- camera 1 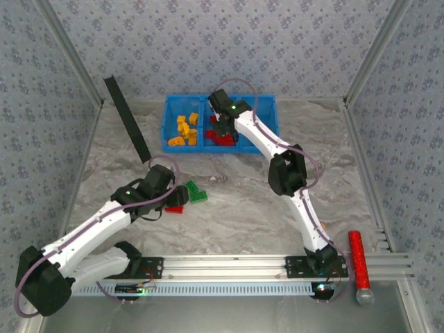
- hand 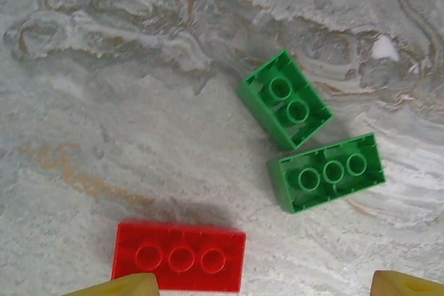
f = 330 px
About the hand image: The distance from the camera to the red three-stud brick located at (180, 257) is 166 mm.
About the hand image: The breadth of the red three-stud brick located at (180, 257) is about 33 mm.
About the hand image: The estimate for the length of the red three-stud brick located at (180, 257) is 64 mm.
